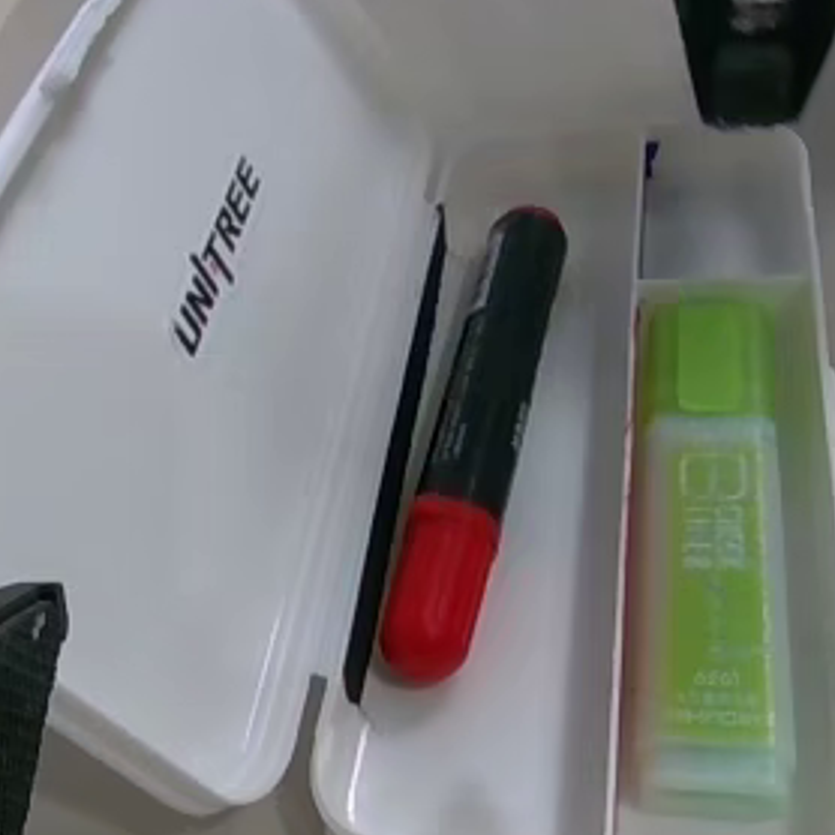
[request] Depth of the light green marker at [713, 548] from the viewer (inches)? A rough figure will do. Reply in plain English.
[reply] Relative to the camera, the light green marker at [713, 548] sits at a depth of 8 inches.
[request] How far apart are the light green marker at [713, 548] and the red marker at [467, 467] in real space, point to point (inches)? A rough figure will do. Reply in plain English.
[reply] Taking depth into account, the light green marker at [713, 548] and the red marker at [467, 467] are 2 inches apart.
